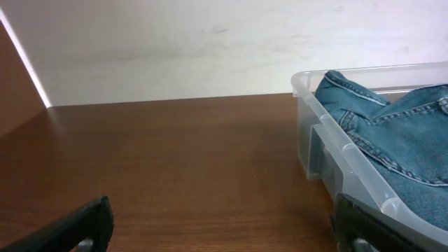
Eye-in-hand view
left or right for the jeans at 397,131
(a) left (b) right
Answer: b
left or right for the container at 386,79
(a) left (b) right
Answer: b
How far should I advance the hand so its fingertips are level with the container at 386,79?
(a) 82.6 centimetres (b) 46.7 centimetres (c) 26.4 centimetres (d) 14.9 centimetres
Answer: c
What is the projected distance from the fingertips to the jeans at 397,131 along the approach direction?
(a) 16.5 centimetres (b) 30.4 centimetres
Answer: a
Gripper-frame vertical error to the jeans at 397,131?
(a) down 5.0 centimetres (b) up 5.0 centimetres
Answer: a
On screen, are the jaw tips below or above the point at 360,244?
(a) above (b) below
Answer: a
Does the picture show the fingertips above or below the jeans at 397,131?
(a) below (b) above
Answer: a
